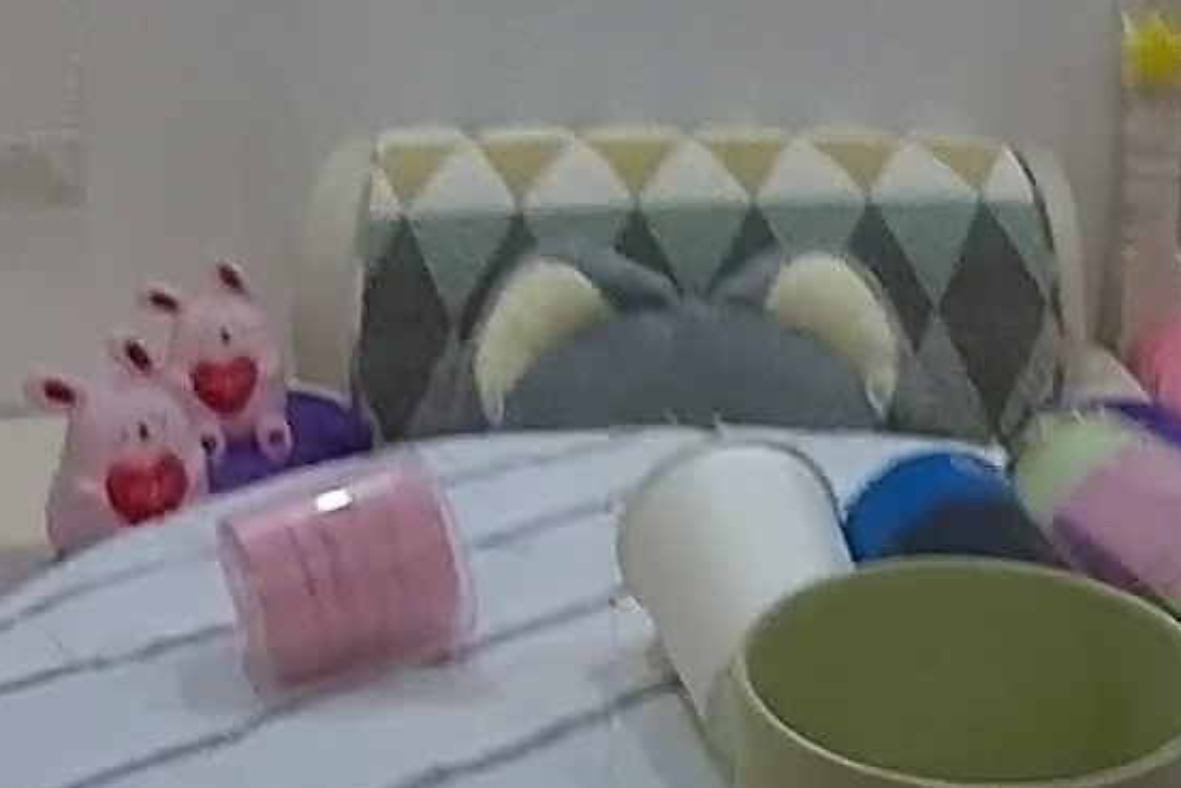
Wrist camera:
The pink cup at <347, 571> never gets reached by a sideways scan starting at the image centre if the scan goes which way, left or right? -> right
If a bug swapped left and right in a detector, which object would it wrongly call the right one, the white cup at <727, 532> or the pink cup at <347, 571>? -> the pink cup
